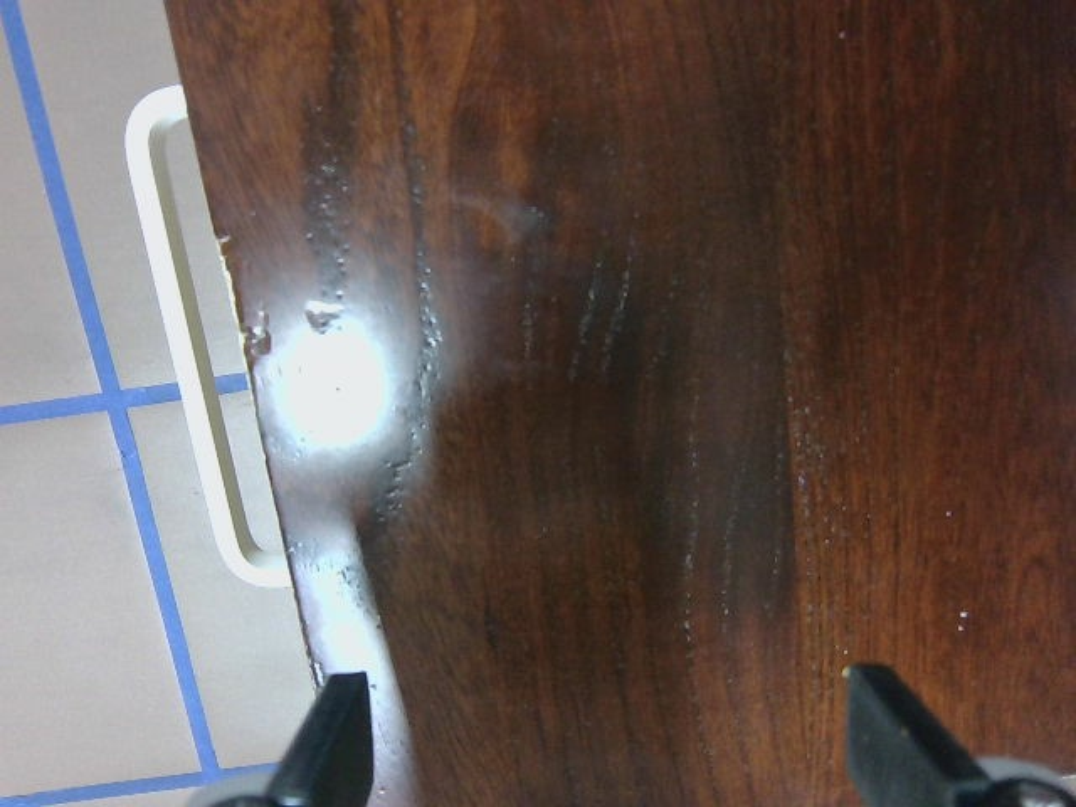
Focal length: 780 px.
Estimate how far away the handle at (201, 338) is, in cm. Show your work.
Physical size ≈ 16.6 cm
Edges: (148, 96), (255, 584)
Size in the image = √((255 - 148)² + (584 - 96)²) = 500 px
Depth = focal length · physical size / size in the image = 780 · 16.6 / 500 = 25.9 cm
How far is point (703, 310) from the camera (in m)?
0.211
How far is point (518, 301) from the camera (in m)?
0.209
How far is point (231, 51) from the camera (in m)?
0.193
